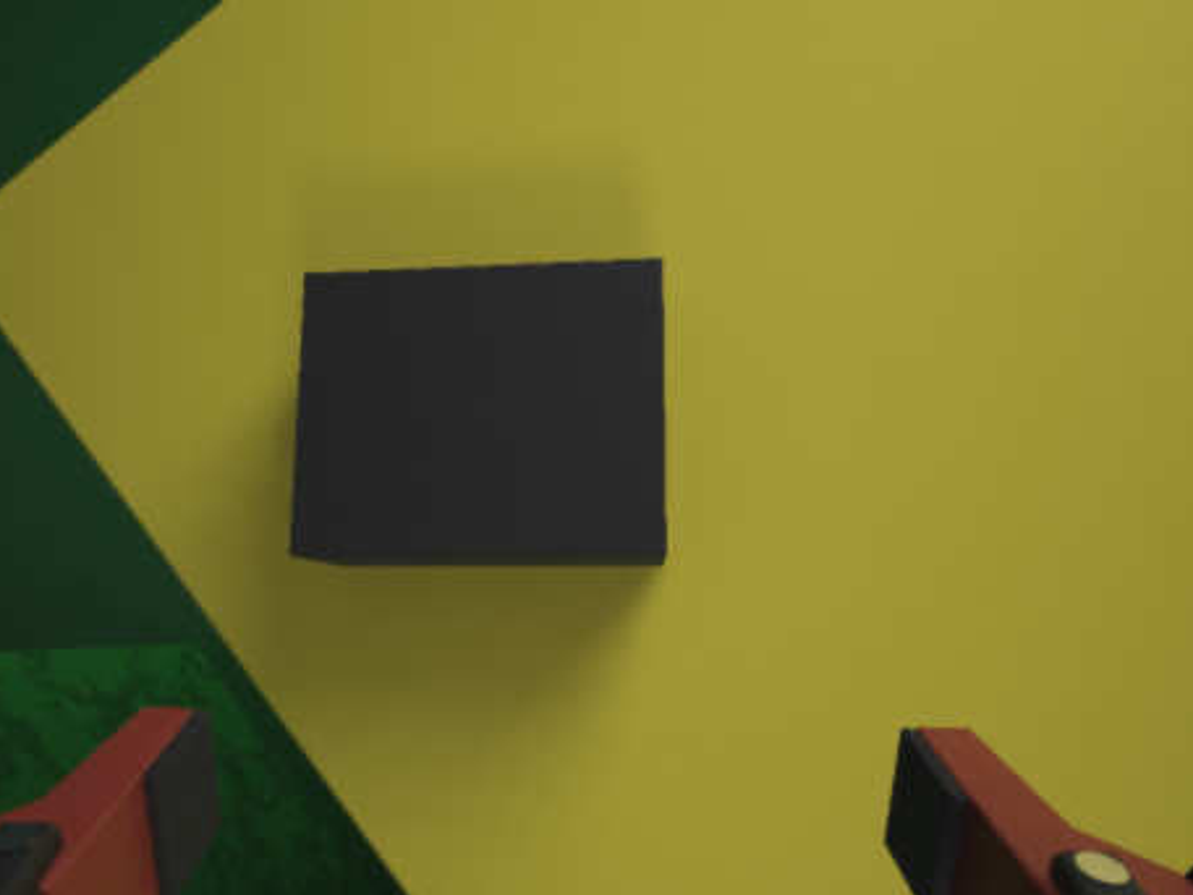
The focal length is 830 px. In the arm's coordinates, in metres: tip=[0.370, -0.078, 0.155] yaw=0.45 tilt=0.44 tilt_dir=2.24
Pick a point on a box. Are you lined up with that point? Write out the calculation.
Box: at (482, 417)
Spot straight below the gripper: (609, 674)
Error right in the image ≈ -0.046 m
Error up in the image ≈ 0.097 m
Image right, in the arm's axes = (cos(yaw), sin(yaw)) = (cos(0.45), sin(0.45)) = (0.900, 0.435)
Image up, in the arm's axes = (-sin(yaw), cos(yaw)) = (-0.435, 0.900)
Move = error right * image right + error up * image up = -0.046 * (0.900, 0.435) + 0.097 * (-0.435, 0.900) = (-0.084, 0.067) m
Goal = tip + move = (0.370, -0.078) + (-0.084, 0.067) = (0.286, -0.011) m
Distance to move = sqrt((-0.084)^2 + 0.067^2) = 0.107 m
Lined up (within 0.02 m)? 0.107 >= 0.02, so no
